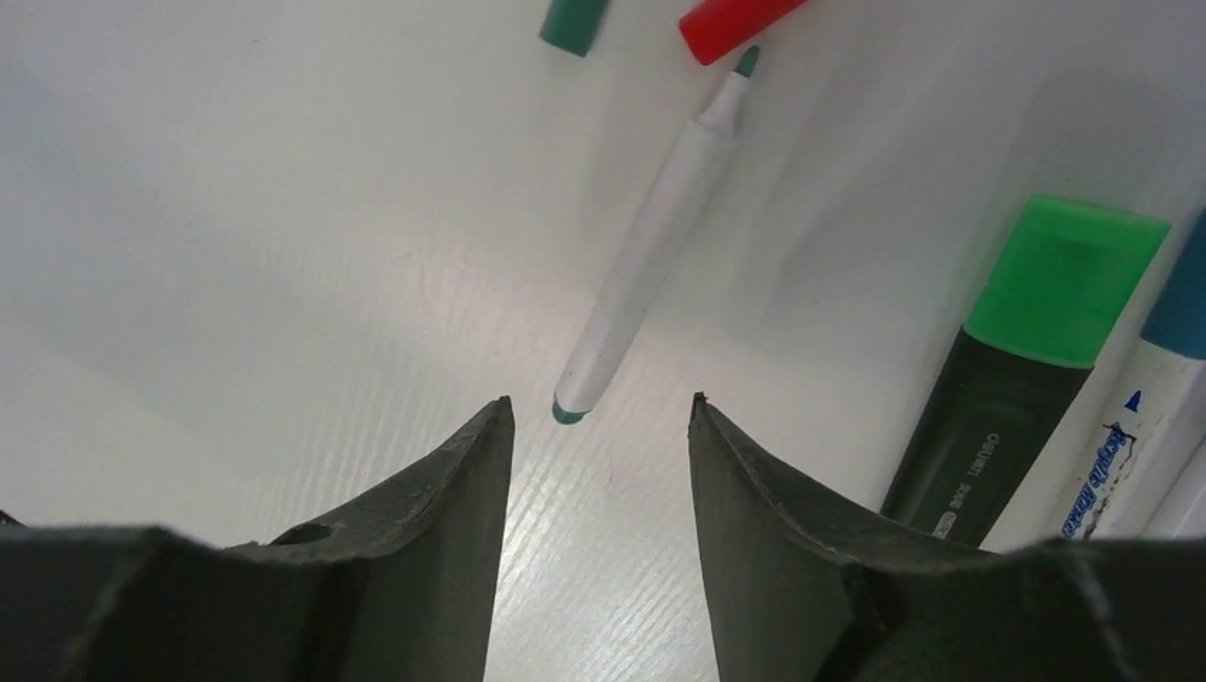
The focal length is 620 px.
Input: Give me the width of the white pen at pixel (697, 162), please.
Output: Approximately 1.4 cm
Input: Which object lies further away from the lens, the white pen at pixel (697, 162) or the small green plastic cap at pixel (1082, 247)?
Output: The white pen
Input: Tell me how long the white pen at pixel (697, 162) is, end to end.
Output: Approximately 11.1 cm
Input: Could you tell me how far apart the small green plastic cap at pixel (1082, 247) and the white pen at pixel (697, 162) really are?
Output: Approximately 8.2 cm
